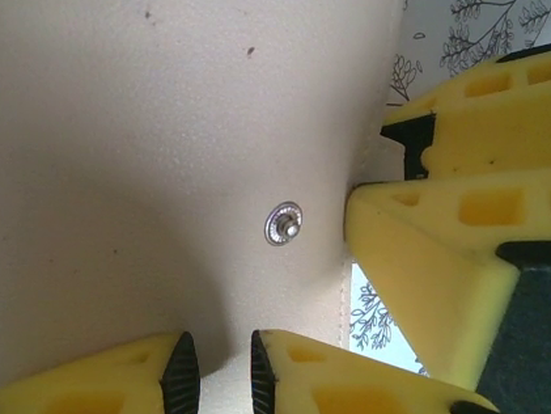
Determine the lateral and vertical displacement of the end effector required to align it with the metal snap stud near (282,228) in the end effector's frame. [centimetres] Return JSON. Count right and up as positive.
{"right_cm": 1.1, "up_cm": 2.0}

Please tell me the depth of the metal snap stud near (282,228) as seen from the camera. [centimetres] Return JSON.
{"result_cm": 9.4}

